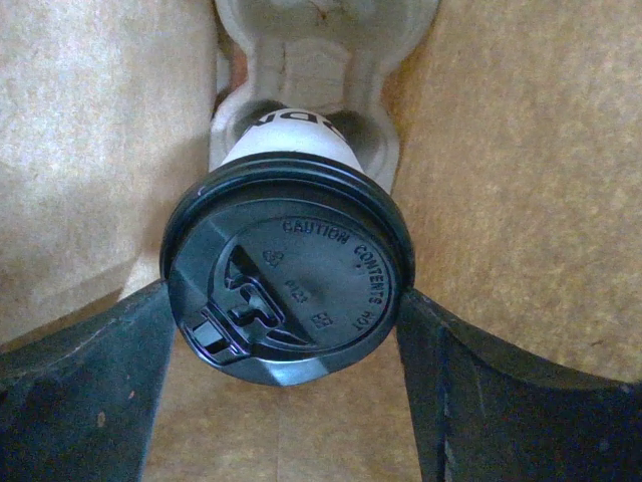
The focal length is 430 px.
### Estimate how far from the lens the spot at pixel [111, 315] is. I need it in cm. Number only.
10.4

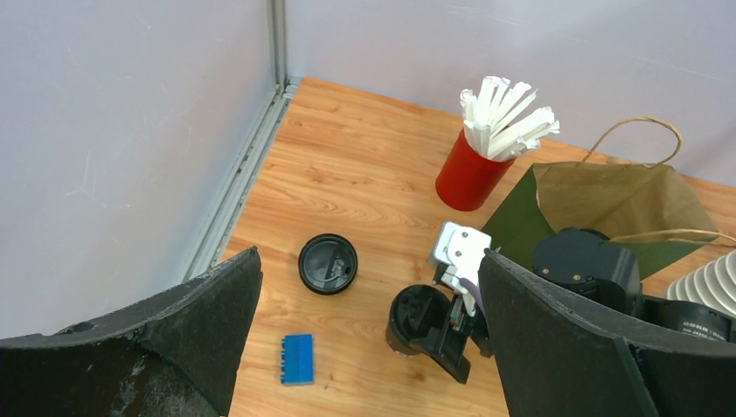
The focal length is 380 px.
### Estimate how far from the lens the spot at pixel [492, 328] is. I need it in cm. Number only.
13.1

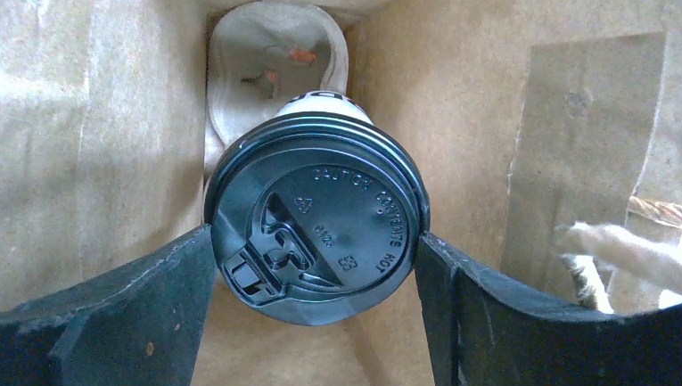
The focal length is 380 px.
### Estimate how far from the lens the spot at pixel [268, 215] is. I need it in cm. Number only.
13.6

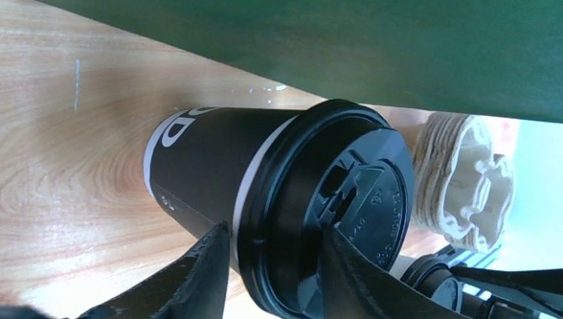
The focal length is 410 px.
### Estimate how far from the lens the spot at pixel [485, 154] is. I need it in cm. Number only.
39.3

